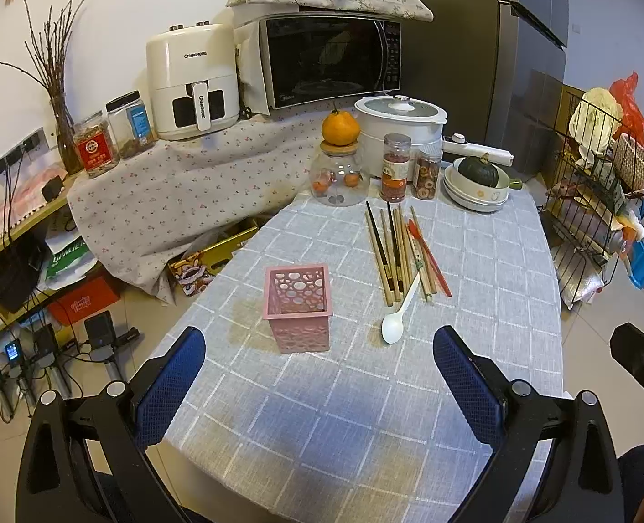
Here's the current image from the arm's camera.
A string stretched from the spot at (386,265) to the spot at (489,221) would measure 12.0 inches.
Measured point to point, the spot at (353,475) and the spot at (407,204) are 21.3 inches apart.
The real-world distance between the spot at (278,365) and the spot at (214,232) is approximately 19.9 inches.
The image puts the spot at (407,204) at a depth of 24.0 inches.
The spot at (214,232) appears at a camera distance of 29.3 inches.
